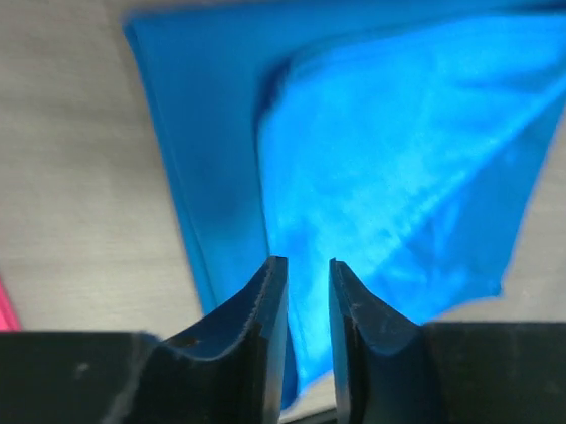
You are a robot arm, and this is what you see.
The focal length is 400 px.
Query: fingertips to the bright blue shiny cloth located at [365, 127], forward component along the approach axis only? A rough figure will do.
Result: Approximately 66 millimetres.
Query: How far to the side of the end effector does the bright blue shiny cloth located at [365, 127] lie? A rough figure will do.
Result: Right by 27 millimetres.
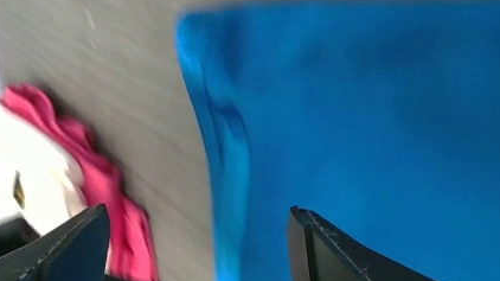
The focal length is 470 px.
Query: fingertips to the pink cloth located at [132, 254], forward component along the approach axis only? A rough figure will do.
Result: Approximately 107 millimetres.
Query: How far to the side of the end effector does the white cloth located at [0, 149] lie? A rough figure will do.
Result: Left by 201 millimetres.
